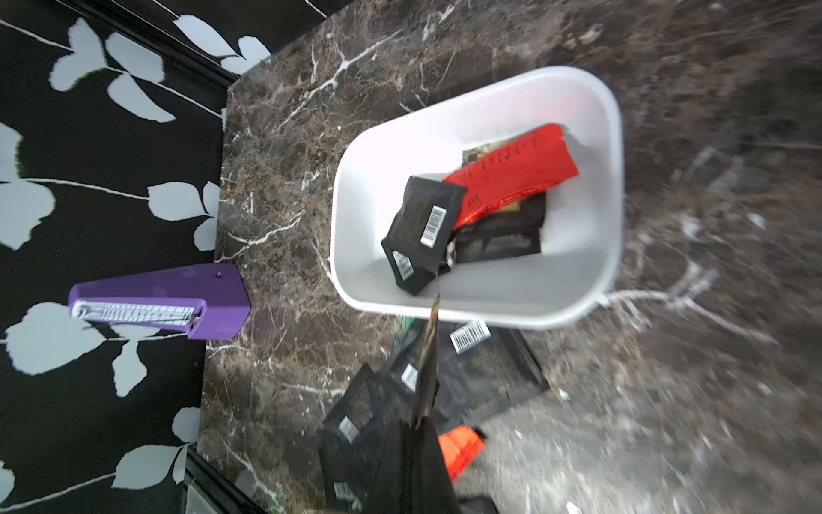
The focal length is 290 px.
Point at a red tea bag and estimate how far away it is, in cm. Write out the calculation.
Position in the image: (532, 165)
Opposite edges: (495, 150), (517, 199)
Size in the image = √((517 − 495)² + (199 − 150)²) = 54 px
Real size ≈ 4.6 cm
Distance from the camera = focal length × real size / size in the image = 290 × 4.6 / 54 = 24.7 cm
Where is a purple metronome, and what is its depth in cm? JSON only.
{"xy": [192, 300], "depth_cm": 44.0}
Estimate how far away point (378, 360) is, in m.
0.335
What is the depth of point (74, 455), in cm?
45.9
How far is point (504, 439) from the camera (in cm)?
25.3
